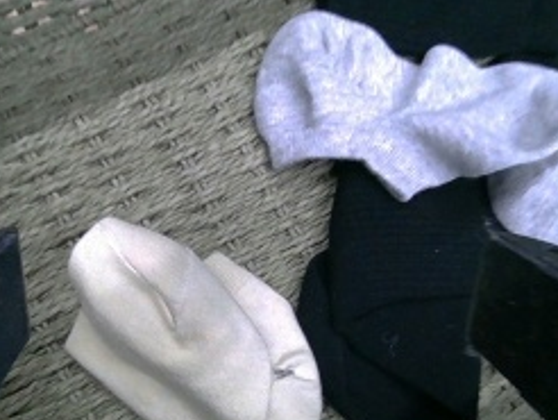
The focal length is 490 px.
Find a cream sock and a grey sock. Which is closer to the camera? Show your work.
Cream sock: pixel (189, 343), depth ≈ 15.7 cm
Grey sock: pixel (418, 103), depth ≈ 19.4 cm
Comparison: 15.7 < 19.4
Closer: cream sock
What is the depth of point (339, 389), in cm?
18.9
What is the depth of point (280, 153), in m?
0.20
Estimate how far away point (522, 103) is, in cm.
19.8
